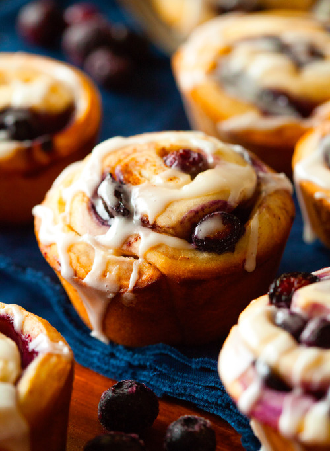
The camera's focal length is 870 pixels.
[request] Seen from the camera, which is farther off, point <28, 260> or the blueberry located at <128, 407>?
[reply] point <28, 260>
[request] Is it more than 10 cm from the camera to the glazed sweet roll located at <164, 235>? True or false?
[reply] True.
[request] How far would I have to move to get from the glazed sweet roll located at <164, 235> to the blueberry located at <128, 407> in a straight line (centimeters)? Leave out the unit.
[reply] 4.8
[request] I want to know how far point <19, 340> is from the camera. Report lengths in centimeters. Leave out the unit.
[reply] 21.4
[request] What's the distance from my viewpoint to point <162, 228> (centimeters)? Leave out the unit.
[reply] 23.7
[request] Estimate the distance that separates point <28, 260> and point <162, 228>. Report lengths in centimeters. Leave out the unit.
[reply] 6.9
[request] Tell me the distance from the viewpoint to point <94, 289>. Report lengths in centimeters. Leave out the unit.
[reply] 23.7
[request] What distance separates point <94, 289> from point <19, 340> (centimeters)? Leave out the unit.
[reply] 3.0
